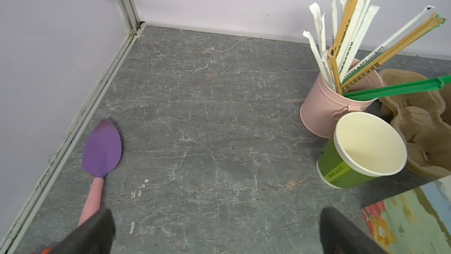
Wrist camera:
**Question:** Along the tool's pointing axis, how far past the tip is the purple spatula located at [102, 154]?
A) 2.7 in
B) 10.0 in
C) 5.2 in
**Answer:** B

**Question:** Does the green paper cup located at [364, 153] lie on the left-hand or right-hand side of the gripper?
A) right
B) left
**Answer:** A

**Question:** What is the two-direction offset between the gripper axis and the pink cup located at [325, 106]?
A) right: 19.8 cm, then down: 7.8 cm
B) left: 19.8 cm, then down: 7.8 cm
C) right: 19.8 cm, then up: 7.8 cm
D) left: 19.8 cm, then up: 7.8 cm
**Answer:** A

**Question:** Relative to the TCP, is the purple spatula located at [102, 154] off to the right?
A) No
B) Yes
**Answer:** A

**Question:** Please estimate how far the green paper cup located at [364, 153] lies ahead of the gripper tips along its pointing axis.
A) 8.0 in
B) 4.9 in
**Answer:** A

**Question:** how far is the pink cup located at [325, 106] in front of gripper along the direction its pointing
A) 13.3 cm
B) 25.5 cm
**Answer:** B

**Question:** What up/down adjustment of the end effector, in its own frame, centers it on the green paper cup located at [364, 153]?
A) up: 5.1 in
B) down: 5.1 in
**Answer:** B

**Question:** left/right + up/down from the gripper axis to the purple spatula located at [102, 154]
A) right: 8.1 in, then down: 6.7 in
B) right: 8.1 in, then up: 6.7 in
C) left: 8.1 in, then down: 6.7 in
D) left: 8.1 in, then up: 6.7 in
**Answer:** C

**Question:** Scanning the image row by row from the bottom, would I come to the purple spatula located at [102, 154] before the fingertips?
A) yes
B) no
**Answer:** B

